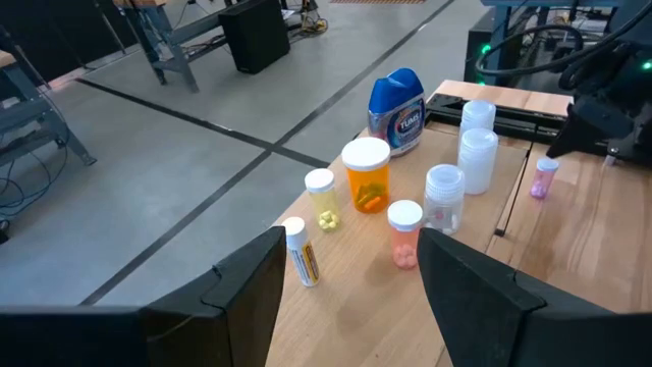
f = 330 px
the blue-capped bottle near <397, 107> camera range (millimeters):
357
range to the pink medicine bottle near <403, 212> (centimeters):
25.5
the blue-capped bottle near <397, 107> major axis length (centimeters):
9.4
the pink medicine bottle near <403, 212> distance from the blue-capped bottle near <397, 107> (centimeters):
14.8
